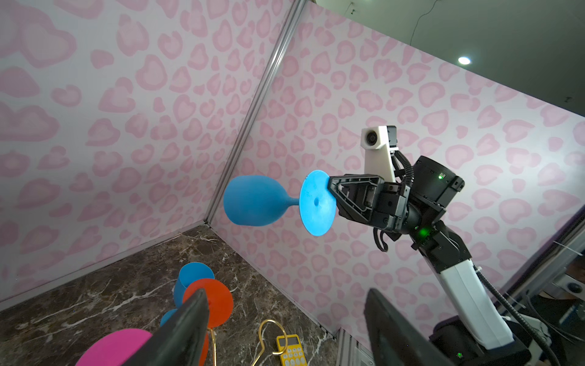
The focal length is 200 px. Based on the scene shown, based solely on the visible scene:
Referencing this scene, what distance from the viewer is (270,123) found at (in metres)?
0.839

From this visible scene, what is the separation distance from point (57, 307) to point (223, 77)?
67.7cm

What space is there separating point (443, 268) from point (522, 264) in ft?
1.717

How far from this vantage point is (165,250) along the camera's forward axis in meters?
0.714

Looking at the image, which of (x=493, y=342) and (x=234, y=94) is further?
(x=234, y=94)

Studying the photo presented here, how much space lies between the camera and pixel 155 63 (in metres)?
0.460

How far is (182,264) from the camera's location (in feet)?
2.300

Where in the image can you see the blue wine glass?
[255,201]

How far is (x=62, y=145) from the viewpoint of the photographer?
39.2 cm

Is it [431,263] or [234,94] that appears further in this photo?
[234,94]

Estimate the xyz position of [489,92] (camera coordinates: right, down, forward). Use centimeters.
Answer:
(59.7, -24.6, 59.4)

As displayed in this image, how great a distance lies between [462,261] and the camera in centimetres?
32.6

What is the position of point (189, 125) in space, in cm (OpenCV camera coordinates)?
(-28.9, -16.4, 62.7)

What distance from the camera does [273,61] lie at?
774 mm

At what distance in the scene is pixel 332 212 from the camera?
272 mm

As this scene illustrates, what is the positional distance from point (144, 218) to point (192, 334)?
720 millimetres

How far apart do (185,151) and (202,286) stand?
46.3cm

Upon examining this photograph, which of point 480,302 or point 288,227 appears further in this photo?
point 288,227
